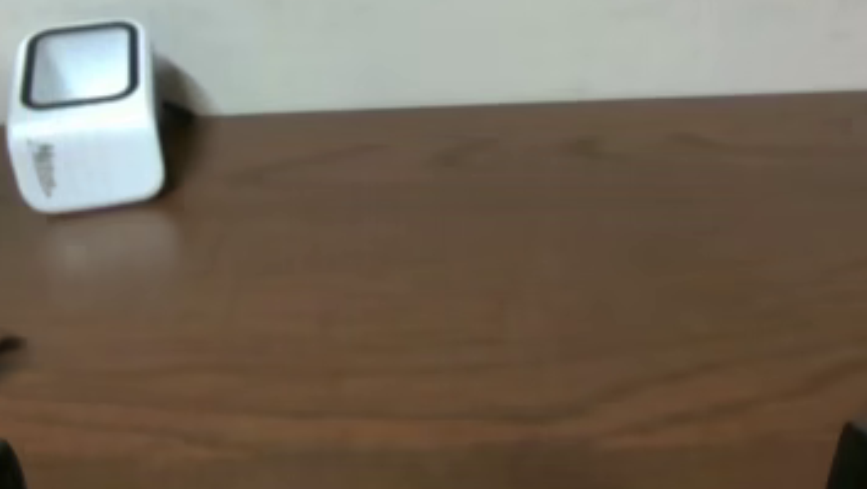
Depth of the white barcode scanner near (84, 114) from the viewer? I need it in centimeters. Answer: 47.2 cm
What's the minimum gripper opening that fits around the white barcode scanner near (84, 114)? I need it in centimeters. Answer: 8.7 cm
